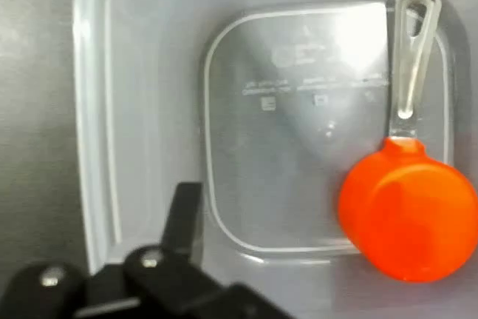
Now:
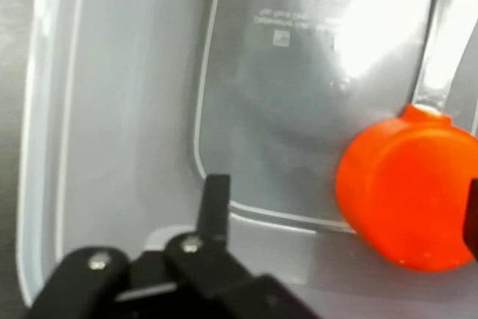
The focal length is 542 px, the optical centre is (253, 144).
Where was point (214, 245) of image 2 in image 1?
on the gripper
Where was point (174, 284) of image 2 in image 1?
on the gripper
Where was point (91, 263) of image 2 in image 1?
on the gripper
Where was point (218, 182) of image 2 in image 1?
on the gripper
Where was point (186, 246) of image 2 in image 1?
on the gripper
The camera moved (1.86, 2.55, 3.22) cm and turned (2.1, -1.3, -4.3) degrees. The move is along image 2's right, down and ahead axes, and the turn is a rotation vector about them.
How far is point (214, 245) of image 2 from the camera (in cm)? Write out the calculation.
In image 1: it moves with the camera, so can't triangulate
Depth ≈ 11.8 cm
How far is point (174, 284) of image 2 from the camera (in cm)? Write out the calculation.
In image 1: it moves with the camera, so can't triangulate
Depth ≈ 11.2 cm
